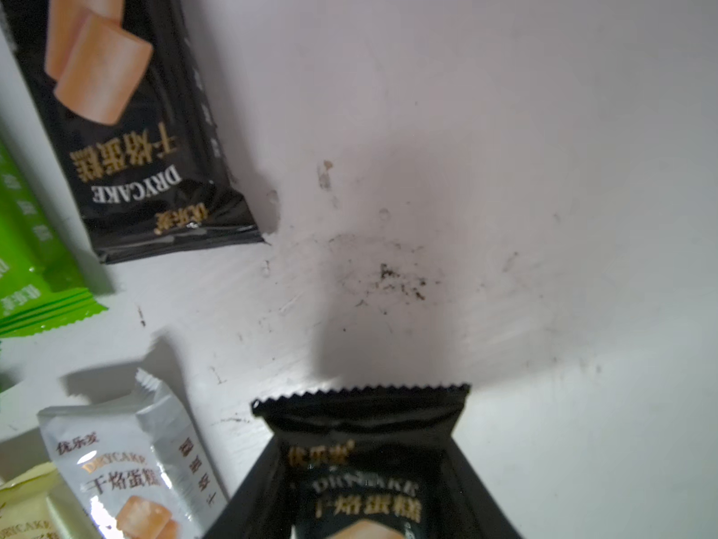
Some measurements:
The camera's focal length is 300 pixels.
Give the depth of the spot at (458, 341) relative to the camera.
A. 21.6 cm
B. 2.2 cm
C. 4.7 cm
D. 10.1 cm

D. 10.1 cm

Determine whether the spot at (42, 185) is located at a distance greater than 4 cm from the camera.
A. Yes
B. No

A. Yes

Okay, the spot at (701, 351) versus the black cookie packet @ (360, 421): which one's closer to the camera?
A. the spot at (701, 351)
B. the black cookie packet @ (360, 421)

B. the black cookie packet @ (360, 421)

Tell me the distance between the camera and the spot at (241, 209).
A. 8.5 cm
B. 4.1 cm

A. 8.5 cm

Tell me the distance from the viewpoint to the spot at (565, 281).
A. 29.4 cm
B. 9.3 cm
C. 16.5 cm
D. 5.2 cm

B. 9.3 cm

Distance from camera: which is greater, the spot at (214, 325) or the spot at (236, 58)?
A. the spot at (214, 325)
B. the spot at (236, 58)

A. the spot at (214, 325)

